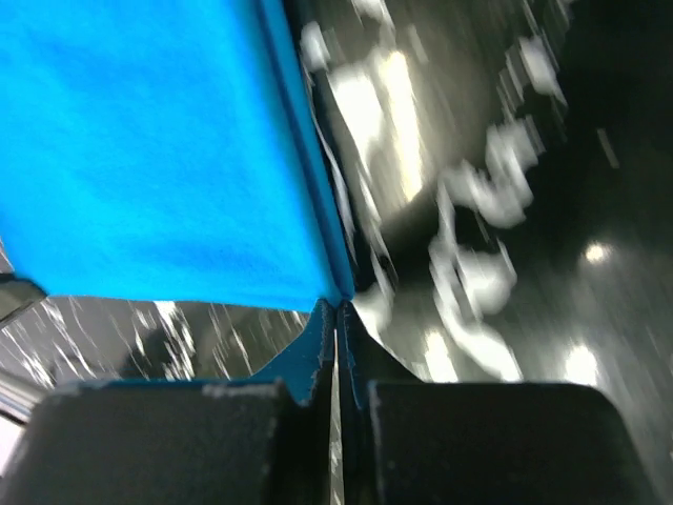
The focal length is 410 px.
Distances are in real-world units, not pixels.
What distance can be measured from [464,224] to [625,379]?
0.212ft

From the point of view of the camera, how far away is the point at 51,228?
0.693 ft

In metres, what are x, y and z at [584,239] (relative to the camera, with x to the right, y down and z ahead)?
(0.061, -0.004, 0.103)

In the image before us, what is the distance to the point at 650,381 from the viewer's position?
11.4 centimetres

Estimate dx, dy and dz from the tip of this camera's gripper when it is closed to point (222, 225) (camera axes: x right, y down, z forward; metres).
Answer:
(-0.042, -0.031, 0.002)

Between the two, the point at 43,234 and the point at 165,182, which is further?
the point at 43,234

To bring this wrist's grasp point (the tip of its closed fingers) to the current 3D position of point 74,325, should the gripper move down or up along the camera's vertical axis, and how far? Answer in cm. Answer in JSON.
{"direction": "down", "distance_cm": 3.3}

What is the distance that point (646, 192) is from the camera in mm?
92

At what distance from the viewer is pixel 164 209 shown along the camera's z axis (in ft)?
0.53

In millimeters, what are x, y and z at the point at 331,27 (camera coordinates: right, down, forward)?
(-2, -59, 106)

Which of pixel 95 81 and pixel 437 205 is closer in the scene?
pixel 437 205

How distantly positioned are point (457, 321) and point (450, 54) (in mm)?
80

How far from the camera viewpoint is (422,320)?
0.14 metres

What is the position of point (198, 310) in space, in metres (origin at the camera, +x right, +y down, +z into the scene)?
(-0.073, 0.028, 0.211)

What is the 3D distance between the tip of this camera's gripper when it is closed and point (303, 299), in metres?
0.01

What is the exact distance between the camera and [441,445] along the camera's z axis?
0.102 feet

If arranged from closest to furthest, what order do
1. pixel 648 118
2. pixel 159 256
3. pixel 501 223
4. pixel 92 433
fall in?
pixel 92 433 < pixel 648 118 < pixel 501 223 < pixel 159 256

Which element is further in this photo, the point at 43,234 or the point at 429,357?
the point at 43,234

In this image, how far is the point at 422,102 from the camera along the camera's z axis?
0.345 ft

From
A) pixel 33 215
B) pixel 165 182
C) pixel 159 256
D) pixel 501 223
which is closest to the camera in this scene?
pixel 501 223

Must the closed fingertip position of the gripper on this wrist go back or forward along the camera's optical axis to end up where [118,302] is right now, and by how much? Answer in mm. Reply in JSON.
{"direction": "forward", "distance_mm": 104}

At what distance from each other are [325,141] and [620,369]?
108mm

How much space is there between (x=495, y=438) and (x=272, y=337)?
0.550 feet

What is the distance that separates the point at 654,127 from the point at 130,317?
0.27 meters

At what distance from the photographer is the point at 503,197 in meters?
0.11

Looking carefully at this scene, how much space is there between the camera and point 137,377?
303 mm

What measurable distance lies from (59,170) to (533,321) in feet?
0.67
